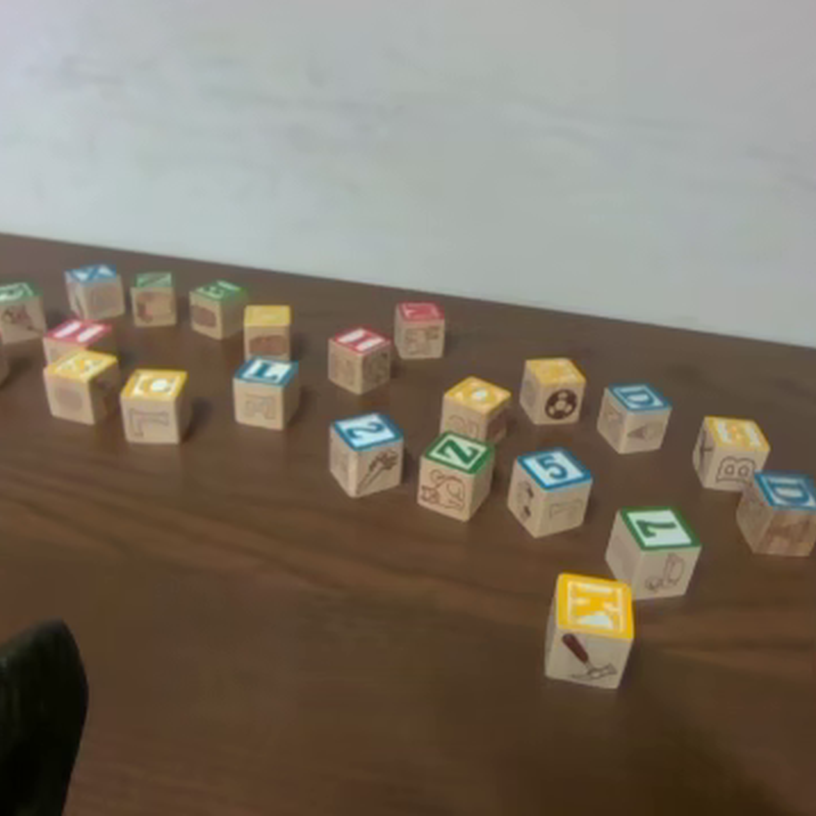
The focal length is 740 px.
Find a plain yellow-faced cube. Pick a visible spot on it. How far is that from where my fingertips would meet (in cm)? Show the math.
Where the fingertips would meet: at (435, 674), depth ≈ 9.5 cm
Plain yellow-faced cube: at (83, 379), depth ≈ 40.9 cm
Ahead = object depth − fingertip depth = 40.9 − 9.5 = 31.4 cm
Right of the fingertips ≈ -19.6 cm
Down from the fingertips ≈ -4.8 cm
Straight-line distance = √(ahead² + right² + down²) = √(31.4² + (-19.6)² + (-4.8)²) = 37.3 cm
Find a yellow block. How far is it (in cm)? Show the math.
Position in the image: (593, 600)
Edge pixels: (557, 600), (629, 612)
Size in pixels = √((629 − 557)² + (612 − 600)²) = 73 px
Actual size ≈ 2.9 cm
Depth = focal length × actual size / size in pixels = 740 × 2.9 / 73 = 29.4 cm
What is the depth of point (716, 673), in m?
0.309
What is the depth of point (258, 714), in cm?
27.5
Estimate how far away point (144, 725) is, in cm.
26.6
